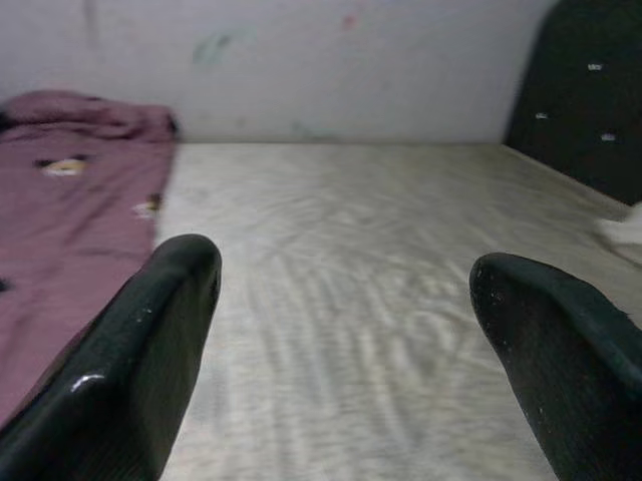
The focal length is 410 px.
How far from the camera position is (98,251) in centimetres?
71.2

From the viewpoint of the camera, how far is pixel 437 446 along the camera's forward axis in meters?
0.476

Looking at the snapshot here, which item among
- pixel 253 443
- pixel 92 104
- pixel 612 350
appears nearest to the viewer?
pixel 612 350

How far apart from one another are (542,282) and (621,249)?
1043 mm

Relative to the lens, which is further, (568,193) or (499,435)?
(568,193)

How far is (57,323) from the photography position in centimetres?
56.0

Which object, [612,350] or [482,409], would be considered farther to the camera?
[482,409]

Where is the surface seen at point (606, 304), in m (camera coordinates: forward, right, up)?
(0.068, 0.048, -0.011)

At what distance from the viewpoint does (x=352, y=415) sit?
502 mm

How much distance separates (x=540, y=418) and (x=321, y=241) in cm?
77.4

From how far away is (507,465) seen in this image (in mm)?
463

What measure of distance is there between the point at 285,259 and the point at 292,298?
0.384 ft

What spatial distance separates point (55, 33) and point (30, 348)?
36.88 inches

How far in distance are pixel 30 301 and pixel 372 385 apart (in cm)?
51.0

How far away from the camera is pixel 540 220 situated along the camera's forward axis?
3.456ft

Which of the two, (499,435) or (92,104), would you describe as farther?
(92,104)

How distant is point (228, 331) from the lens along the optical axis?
60.6 centimetres

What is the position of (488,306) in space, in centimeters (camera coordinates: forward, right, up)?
(9.7, 3.9, -1.6)

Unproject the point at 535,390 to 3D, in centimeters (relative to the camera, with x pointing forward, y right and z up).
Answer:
(7.9, 4.1, -2.9)

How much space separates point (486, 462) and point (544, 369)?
0.475m

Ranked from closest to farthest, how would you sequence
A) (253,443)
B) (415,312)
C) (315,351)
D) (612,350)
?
(612,350)
(253,443)
(315,351)
(415,312)

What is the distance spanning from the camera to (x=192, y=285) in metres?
0.080

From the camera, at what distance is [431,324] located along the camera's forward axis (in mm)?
660
